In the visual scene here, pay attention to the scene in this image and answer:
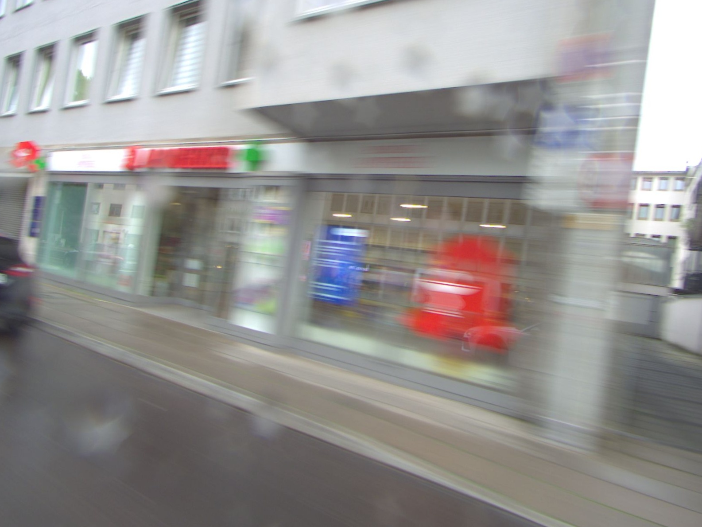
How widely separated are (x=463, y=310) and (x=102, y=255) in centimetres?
910

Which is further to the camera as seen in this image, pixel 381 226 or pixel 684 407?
pixel 381 226

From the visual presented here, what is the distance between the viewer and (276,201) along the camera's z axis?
289 inches

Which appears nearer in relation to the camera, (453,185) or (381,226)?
(453,185)

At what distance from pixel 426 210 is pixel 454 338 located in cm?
361

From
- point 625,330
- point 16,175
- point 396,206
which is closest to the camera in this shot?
point 625,330

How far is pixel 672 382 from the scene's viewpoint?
30.5ft

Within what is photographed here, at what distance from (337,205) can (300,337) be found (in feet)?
15.4

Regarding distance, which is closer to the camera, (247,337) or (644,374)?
(247,337)

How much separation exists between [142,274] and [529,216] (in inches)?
320

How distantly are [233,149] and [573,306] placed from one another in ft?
20.5

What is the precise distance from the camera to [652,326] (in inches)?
962

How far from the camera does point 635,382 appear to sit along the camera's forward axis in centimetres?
873

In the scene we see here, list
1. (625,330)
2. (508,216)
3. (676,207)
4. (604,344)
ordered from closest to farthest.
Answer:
(604,344)
(625,330)
(508,216)
(676,207)

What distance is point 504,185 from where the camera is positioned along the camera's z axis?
5526mm

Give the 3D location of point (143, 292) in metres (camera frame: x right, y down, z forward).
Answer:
(-4.78, 0.64, 10.18)

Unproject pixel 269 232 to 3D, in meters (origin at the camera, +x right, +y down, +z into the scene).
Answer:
(-1.39, -0.51, 7.48)

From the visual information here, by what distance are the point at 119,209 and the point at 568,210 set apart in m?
11.6

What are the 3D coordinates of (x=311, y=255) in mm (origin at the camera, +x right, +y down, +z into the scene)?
(-678, -127, 7465)

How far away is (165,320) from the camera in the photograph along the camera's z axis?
8664 mm

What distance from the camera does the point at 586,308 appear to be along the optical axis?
447 cm

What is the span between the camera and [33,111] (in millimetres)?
13186

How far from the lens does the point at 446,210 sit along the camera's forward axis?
9314 mm
